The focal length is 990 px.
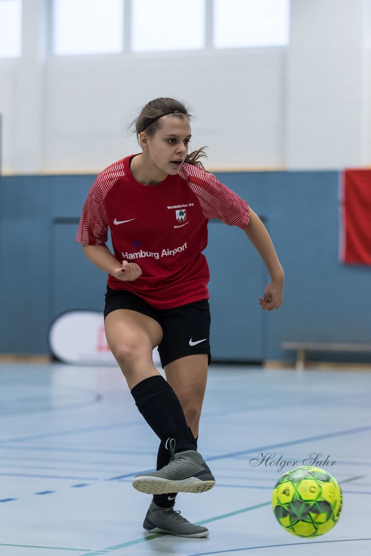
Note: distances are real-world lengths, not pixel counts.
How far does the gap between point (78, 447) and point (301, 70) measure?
11002mm

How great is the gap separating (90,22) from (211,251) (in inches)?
180

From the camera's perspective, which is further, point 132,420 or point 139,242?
point 132,420

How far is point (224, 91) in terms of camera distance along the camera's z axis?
1676cm

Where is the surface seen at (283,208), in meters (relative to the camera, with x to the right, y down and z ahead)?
(1.61, -1.14, 16.45)

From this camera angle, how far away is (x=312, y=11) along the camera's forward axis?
53.1 ft

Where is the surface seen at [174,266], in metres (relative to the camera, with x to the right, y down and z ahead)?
(-0.04, -0.05, 3.88)

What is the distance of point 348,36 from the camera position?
1602cm

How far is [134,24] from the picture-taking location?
56.5 ft

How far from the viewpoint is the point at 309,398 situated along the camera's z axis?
1054 cm

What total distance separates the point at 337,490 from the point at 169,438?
2.00 feet

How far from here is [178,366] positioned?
380cm

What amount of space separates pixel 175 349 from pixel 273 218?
12.8 meters

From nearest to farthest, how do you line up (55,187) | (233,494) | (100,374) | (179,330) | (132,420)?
(179,330) → (233,494) → (132,420) → (100,374) → (55,187)

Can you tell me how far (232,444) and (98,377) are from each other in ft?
23.2

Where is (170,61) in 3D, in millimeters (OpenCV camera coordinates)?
(-248, -3686, 16992)

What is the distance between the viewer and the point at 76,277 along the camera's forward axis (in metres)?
17.3

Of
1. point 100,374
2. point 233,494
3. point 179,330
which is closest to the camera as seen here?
point 179,330

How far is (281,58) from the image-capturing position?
16542mm

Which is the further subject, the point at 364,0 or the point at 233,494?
the point at 364,0

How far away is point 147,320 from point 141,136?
698 mm

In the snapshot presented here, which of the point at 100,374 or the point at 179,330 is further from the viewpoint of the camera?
the point at 100,374

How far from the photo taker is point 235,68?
1669 cm
